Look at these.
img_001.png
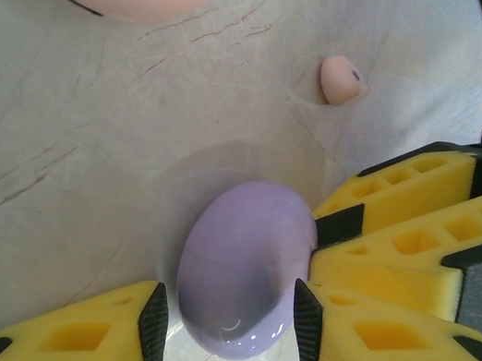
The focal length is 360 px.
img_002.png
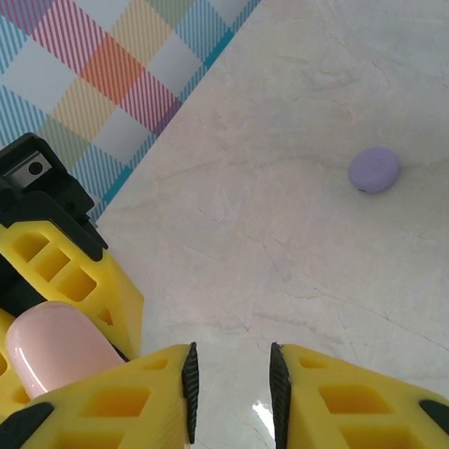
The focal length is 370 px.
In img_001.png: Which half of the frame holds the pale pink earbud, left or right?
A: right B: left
A: right

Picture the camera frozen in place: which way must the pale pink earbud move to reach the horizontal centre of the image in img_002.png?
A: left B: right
B: right

